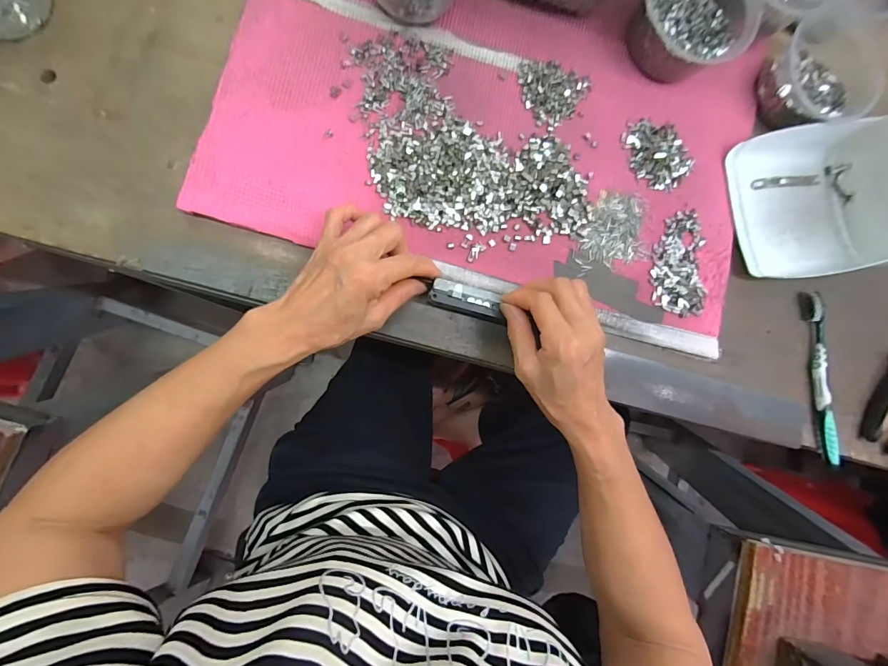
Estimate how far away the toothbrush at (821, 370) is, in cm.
43.3
